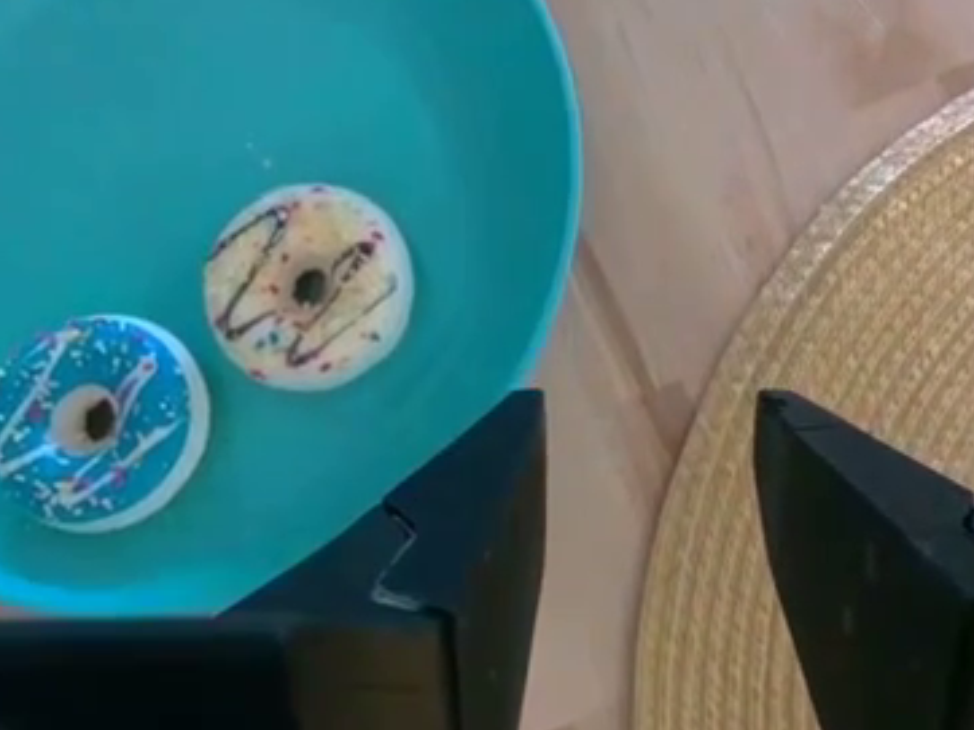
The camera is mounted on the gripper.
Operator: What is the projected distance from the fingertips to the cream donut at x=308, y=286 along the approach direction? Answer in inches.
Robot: About 3.6 inches.
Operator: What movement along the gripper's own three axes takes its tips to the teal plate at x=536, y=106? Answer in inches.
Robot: Left 0.9 inches, up 0.9 inches and forward 4.5 inches.
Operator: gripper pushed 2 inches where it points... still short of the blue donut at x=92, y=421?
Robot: Yes.
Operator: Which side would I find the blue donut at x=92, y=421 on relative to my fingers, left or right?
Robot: Left.
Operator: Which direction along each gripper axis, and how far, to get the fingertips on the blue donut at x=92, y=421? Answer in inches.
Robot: Left 4.9 inches, down 1.7 inches and forward 3.3 inches.
